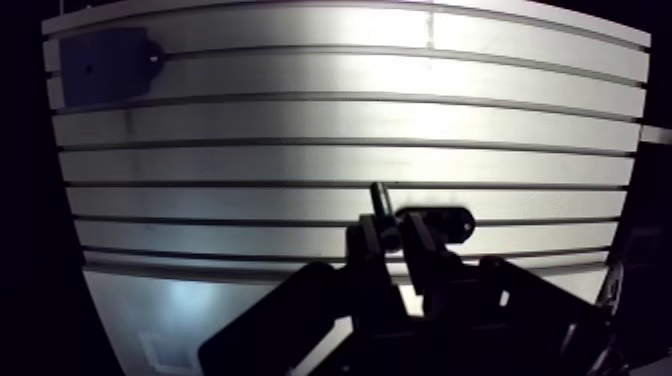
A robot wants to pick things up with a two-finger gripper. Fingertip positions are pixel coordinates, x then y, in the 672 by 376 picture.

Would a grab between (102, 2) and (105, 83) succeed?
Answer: No

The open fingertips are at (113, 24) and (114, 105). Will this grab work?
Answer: Yes

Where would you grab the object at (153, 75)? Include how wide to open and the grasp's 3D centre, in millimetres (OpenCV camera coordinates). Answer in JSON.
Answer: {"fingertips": [[96, 27], [121, 102]], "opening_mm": 90, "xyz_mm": [-225, -134, 344]}

